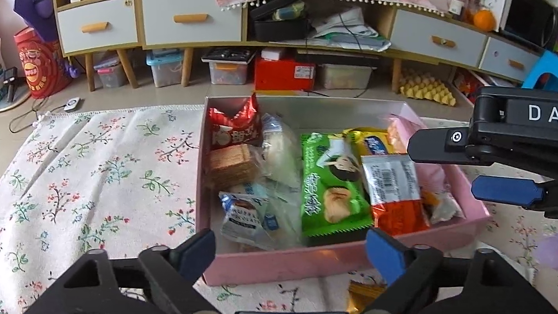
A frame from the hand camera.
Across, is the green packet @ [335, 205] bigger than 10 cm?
no

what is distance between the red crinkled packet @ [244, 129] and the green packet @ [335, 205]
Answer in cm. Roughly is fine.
12 cm

